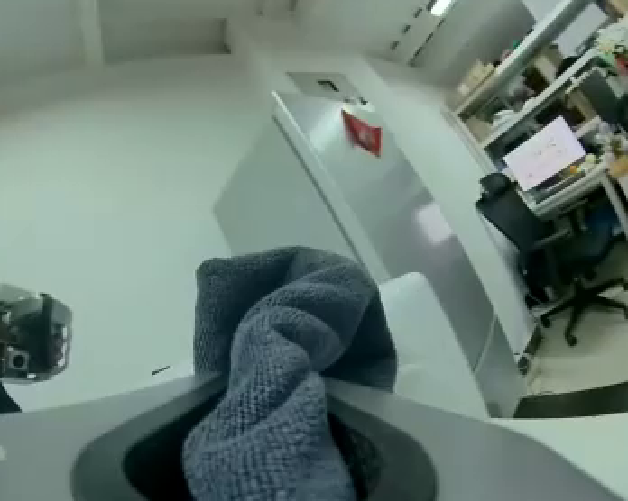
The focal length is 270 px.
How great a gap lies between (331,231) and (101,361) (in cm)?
84.4

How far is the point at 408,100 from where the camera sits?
2169 mm

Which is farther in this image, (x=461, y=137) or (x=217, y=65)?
(x=461, y=137)

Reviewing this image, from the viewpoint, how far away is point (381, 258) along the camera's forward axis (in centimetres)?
52.9

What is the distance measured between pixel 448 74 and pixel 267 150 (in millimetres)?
3202

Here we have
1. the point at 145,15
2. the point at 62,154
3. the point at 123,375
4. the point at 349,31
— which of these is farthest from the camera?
the point at 349,31

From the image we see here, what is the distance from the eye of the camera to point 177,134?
113.2 cm

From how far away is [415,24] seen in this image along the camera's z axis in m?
2.302

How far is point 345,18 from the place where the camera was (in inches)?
74.95

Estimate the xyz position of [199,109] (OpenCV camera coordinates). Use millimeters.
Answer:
(-585, -754, 1242)

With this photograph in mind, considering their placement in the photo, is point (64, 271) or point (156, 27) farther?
point (156, 27)

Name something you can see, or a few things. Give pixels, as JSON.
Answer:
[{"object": "cloth", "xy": [286, 402]}]

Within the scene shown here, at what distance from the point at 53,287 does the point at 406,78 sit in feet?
10.434

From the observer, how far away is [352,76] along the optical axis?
1.568 m

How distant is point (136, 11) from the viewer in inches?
40.37

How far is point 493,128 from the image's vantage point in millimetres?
2176

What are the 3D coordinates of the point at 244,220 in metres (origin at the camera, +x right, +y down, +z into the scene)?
(-0.215, -0.093, 0.820)

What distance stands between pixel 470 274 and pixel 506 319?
0.956m
